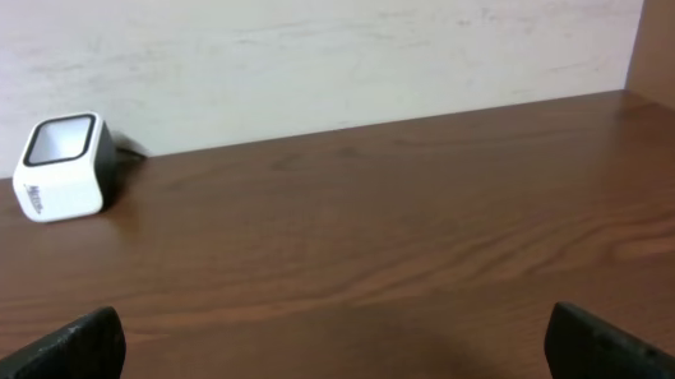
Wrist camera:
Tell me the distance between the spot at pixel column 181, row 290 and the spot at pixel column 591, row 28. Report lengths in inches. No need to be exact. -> 25
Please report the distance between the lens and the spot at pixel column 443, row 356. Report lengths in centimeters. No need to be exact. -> 27
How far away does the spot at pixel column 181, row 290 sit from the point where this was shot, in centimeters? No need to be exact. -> 35
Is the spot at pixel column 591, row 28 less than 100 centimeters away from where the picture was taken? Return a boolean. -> True
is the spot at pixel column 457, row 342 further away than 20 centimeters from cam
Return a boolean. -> True
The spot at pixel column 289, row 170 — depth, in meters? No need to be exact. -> 0.52
